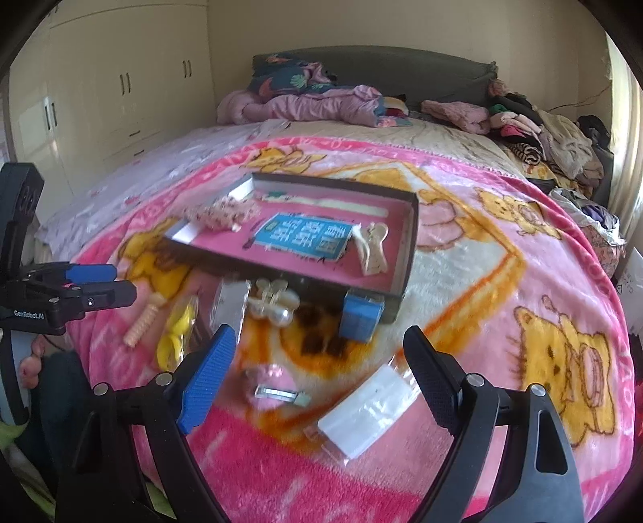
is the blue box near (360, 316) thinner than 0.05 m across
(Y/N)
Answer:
Y
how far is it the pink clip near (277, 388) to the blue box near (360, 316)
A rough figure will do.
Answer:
8 cm
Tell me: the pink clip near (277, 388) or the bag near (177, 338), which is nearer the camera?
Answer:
the pink clip
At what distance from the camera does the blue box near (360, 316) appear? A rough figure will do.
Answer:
19 cm
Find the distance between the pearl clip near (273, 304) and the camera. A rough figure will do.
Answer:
22 cm
